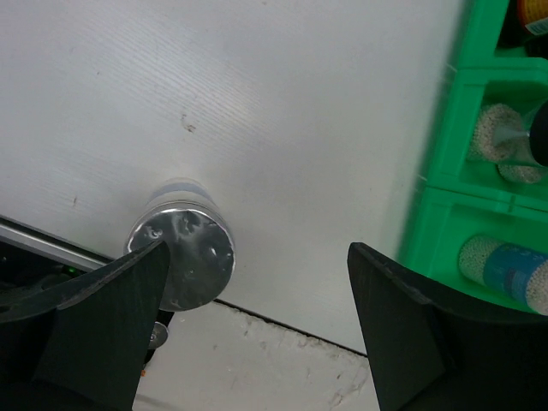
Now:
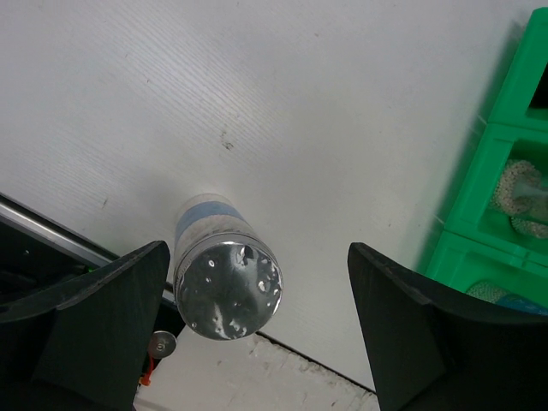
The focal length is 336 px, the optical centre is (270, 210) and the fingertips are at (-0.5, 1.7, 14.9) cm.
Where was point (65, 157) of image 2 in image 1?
[27, 160]
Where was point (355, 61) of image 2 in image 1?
[309, 25]
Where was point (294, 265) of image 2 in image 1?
[277, 240]
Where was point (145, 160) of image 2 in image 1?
[108, 153]
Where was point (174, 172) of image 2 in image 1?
[139, 161]
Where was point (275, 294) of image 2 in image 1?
[228, 257]
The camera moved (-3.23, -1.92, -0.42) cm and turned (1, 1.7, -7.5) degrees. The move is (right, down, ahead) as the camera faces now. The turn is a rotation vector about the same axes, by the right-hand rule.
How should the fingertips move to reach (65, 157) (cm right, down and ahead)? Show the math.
Match in image 1: (27, 160)
Lens distortion: small
Without the rotation = (27, 160) rotated by (-1, -1.7, 7.5) degrees = (21, 132)
Disparity in x = 21 - 65 = -44 px
Pixels from centre = 21 - 270 = -249 px
Depth = (focal length × move right - pixels from centre × move ahead) / disparity = (336 × (-3.23) - (-249) × (-0.42)) / (-44) = (-1085.28 - 104.58) / (-44) = -1189.86 / (-44) = 27.0 cm
Right of the camera ≈ -16.7 cm
Down from the camera ≈ -4.4 cm
Offset = (right, down, depth) - fingertips = (-16.7, -4.4, 27.0) - (-0.5, 1.7, 14.9) = (-16.2, -6.1, 12.1) cm
Between the fingers? no
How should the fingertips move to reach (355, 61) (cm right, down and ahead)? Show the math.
Match in image 1: (309, 25)
Lens distortion: small
Without the rotation = (309, 25) rotated by (-1, -1.7, 7.5) degrees = (322, 39)
Disparity in x = 322 - 355 = -33 px
Pixels from centre = 322 - 270 = 52 px
Depth = (focal length × move right - pixels from centre × move ahead) / disparity = (336 × (-3.23) - 52 × (-0.42)) / (-33) = (-1085.28 - (-21.84)) / (-33) = -1063.44 / (-33) = 32.2 cm
Right of the camera ≈ 8.2 cm
Down from the camera ≈ -14.5 cm
Offset = (right, down, depth) - fingertips = (8.2, -14.5, 32.2) - (-0.5, 1.7, 14.9) = (8.7, -16.2, 17.3) cm
Between the fingers? no
